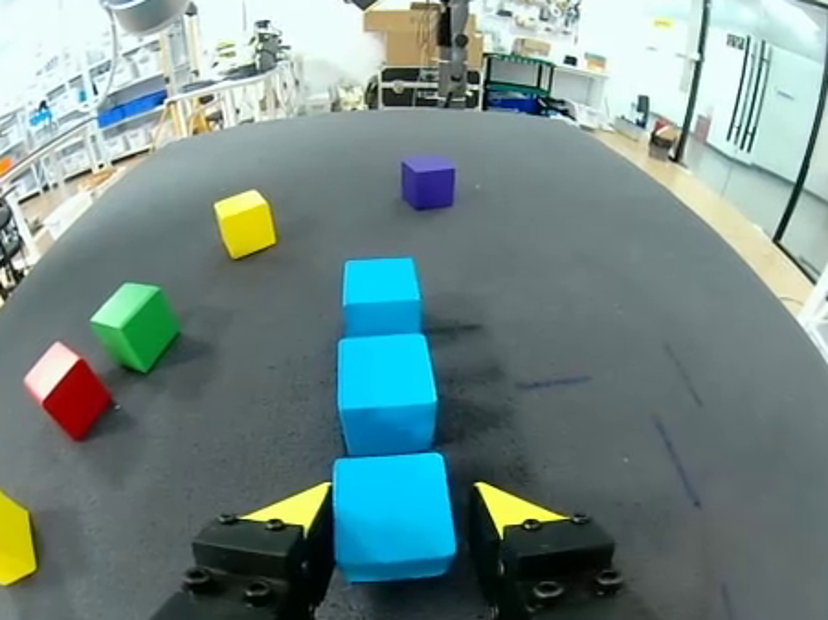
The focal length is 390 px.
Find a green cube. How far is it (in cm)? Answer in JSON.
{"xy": [134, 325], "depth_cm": 14.3}
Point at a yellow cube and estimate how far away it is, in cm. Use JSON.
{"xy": [245, 215], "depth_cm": 20.7}
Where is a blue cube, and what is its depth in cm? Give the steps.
Pixel: (388, 398)
Opposite edges: (337, 398), (436, 392)
Apparent span = sqrt((436 - 337)**2 + (398 - 392)**2) = 99 px
Physical span ~ 3.0 cm
Distance = focal length * physical span / apparent span = 390 * 3.0 / 99 = 11.8 cm
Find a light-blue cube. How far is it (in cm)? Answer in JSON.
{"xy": [391, 499], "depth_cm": 9.3}
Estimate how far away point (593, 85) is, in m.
3.326
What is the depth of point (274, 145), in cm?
39.0
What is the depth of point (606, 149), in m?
0.435
